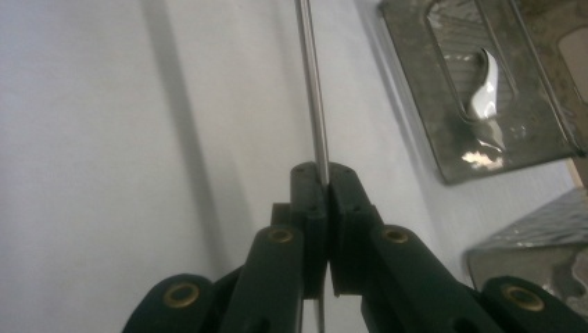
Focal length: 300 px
What's the distance from my viewpoint to the point at 185,17 in centimetres? Round it. 15 centimeters or so.
Need depth of the point at 339,280 from the camera. Answer in centimetres. Round it. Estimated at 8 centimeters.
Depth of the point at 83,100 from the viewer in centimetres? Round it. That's 11 centimeters.
